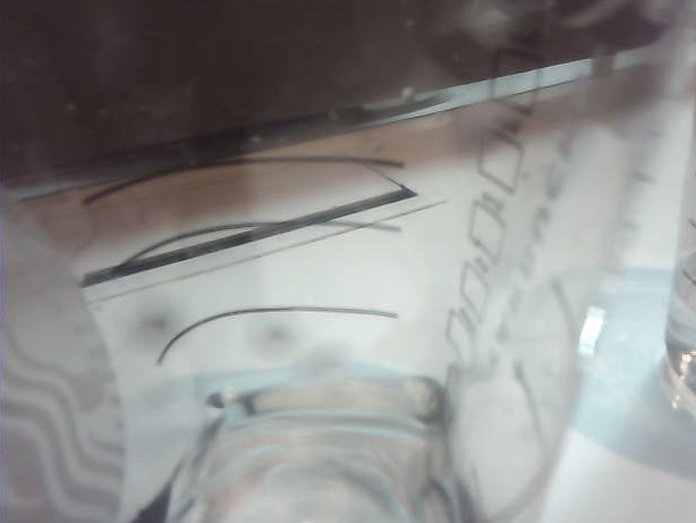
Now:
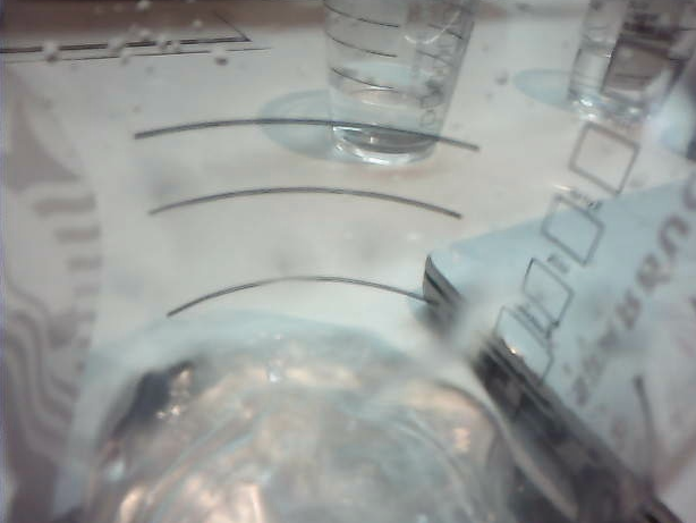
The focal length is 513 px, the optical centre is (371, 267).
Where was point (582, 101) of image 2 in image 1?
out of view
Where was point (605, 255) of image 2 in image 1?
out of view
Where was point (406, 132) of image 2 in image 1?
out of view
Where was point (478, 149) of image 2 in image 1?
out of view
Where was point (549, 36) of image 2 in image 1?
out of view
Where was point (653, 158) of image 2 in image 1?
out of view
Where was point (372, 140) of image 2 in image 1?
out of view
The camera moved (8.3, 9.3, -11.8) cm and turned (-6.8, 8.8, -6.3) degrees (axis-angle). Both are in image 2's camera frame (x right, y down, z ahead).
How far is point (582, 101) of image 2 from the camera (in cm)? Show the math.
In image 1: out of view, so can't triangulate
Estimated depth ~ 36.0 cm
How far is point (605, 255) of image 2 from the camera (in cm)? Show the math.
In image 1: out of view, so can't triangulate
Estimated depth ~ 18.5 cm
